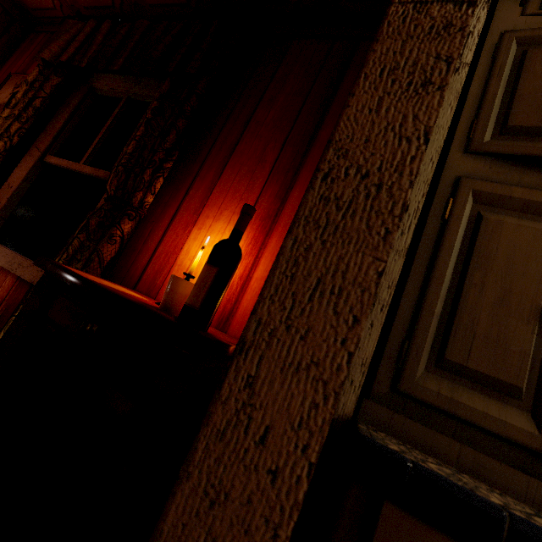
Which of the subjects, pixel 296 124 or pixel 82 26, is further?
pixel 82 26

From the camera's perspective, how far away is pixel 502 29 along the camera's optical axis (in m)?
0.87

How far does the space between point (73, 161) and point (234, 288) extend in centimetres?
178

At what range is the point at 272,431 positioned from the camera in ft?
1.63

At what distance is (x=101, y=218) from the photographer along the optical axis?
1.54 m

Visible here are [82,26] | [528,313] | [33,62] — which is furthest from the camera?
[33,62]

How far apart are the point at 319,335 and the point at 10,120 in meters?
3.01

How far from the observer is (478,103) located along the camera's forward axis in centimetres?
81

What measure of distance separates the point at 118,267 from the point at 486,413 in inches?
67.5

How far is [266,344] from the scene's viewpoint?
1.81 ft

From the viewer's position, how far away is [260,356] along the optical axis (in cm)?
55

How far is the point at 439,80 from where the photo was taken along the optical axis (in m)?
0.66

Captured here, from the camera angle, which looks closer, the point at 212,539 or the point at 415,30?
the point at 212,539

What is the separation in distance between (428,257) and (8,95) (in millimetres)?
3830

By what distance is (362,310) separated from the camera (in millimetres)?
528

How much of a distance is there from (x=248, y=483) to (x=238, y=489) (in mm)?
22

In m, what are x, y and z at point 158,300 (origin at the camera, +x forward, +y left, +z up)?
(1.45, 0.60, -0.16)

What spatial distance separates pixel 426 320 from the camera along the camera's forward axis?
0.65 meters

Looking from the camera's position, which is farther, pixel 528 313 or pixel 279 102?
pixel 279 102

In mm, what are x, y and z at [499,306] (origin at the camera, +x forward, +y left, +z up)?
(617, -520, -80)

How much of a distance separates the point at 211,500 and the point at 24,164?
2.71 meters

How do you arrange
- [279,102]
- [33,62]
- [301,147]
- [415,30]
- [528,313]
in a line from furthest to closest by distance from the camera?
[33,62] → [279,102] → [301,147] → [415,30] → [528,313]

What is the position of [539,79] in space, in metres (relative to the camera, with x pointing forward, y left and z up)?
(0.76, -0.75, 0.54)
